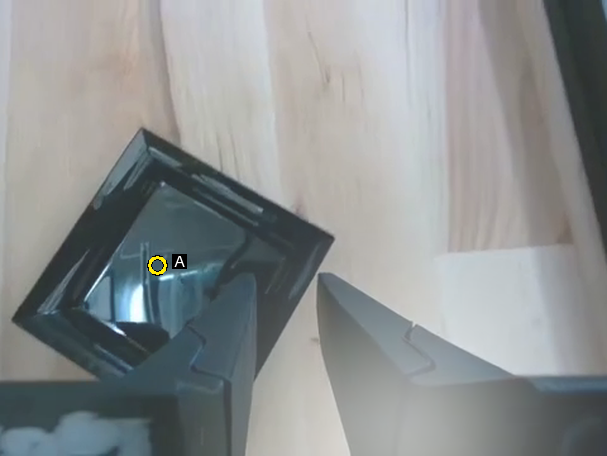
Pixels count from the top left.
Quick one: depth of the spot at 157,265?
12.0 centimeters
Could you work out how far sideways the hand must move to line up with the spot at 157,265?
3.9 centimeters left
